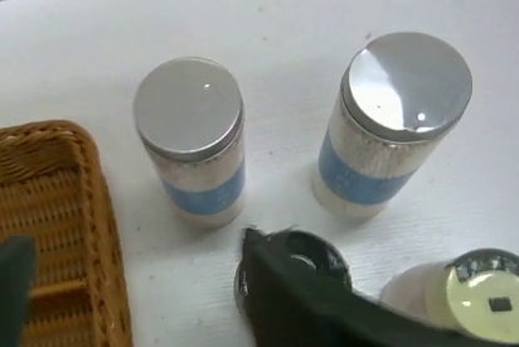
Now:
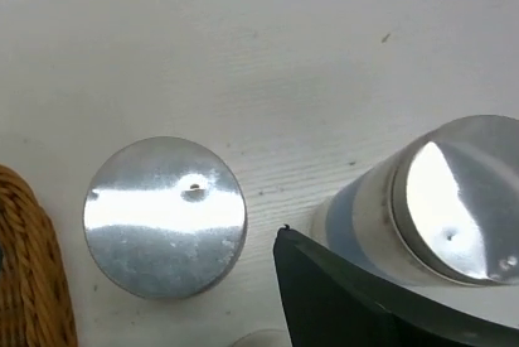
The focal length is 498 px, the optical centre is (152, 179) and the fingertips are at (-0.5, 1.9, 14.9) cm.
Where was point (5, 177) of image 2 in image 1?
[74, 128]
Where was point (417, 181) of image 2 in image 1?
[357, 75]
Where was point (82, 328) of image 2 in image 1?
[127, 259]
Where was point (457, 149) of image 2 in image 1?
[383, 52]
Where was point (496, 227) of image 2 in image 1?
[410, 97]
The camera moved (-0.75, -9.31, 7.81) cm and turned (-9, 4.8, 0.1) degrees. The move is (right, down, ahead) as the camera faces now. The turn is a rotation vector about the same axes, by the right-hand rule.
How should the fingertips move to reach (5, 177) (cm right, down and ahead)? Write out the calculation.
In image 1: (74, 128)
Lens distortion: small
With the camera's turn undone = (74, 128) rotated by (9, -4.8, -0.1) degrees = (27, 46)
Disparity in y = 46 − 177 = -131 px
Pixels from centre = 46 − 179 = -133 px
Depth = (focal length × move down − pixels from centre × move ahead) / disparity = (498 × (-9.31) − (-133) × 7.81) / (-131) = (-4636.38 − (-1038.73)) / (-131) = -3597.65 / (-131) = 27.5 cm
Right of the camera = (x − centre x) × depth / focal length = (5 − 152) × 27.5 / 498 = -8.1 cm
Down from the camera = (y − centre y) × depth / focal length = (177 − 179) × 27.5 / 498 = -0.1 cm
Offset = (right, down, depth) − fingertips = (-8.1, -0.1, 27.5) − (-0.5, 1.9, 14.9) = (-7.6, -2.0, 12.6) cm
Would the fingertips close on that exact spot? no
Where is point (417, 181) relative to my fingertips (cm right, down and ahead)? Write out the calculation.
In image 1: (357, 75)
Lens distortion: small
With the camera's turn undone = (357, 75) rotated by (9, -4.8, -0.1) degrees = (318, -6)
Disparity in y = -6 − 181 = -187 px
Pixels from centre = -6 − 179 = -185 px
Depth = (focal length × move down − pixels from centre × move ahead) / disparity = (498 × (-9.31) − (-185) × 7.81) / (-187) = (-4636.38 − (-1444.85)) / (-187) = -3191.53 / (-187) = 17.1 cm
Right of the camera = (x − centre x) × depth / focal length = (417 − 152) × 17.1 / 498 = 9.1 cm
Down from the camera = (y − centre y) × depth / focal length = (181 − 179) × 17.1 / 498 = 0.1 cm
Offset = (right, down, depth) − fingertips = (9.1, 0.1, 17.1) − (-0.5, 1.9, 14.9) = (9.6, -1.8, 2.2) cm
Would the fingertips close on that exact spot? no
